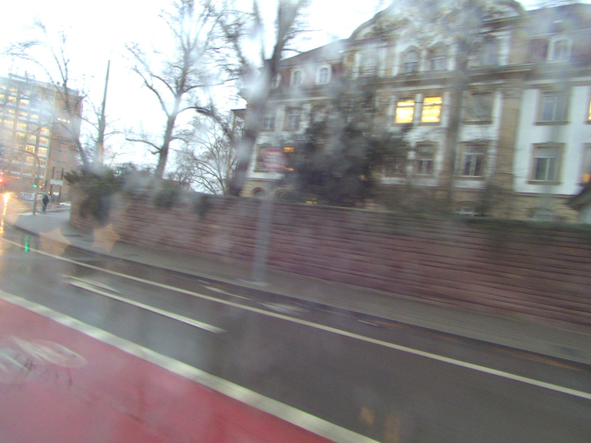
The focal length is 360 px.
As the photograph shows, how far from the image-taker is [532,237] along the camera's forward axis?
921 centimetres

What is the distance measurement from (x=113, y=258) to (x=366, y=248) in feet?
27.1

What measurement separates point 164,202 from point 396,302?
33.1ft

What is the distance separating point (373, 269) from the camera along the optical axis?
1094 cm

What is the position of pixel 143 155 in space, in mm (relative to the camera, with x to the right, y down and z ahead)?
(-12921, -5352, 30446)

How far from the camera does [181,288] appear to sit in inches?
553

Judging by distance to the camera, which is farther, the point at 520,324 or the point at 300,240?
the point at 300,240

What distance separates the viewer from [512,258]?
939cm

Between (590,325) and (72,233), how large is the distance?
65.5 ft

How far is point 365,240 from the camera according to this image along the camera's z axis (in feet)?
36.4

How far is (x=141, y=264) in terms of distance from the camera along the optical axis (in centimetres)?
1107

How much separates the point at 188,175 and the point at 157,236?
3610 centimetres

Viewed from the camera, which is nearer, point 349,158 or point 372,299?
point 372,299

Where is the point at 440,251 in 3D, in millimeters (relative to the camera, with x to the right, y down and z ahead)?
(3948, 802, 10192)

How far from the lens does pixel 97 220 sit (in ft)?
58.4

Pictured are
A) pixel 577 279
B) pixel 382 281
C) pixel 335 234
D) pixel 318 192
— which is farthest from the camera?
pixel 318 192

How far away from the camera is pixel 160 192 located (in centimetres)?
1507

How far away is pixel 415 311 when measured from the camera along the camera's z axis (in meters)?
8.73

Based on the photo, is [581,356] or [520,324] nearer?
[581,356]

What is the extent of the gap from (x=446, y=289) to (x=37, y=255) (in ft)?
38.3

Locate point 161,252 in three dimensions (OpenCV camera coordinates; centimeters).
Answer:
(-539, 119, 1432)

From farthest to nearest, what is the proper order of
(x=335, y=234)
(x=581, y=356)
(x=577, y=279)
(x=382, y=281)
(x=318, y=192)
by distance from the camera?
(x=318, y=192) > (x=335, y=234) > (x=382, y=281) > (x=577, y=279) > (x=581, y=356)

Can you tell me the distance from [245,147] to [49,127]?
18.9 metres
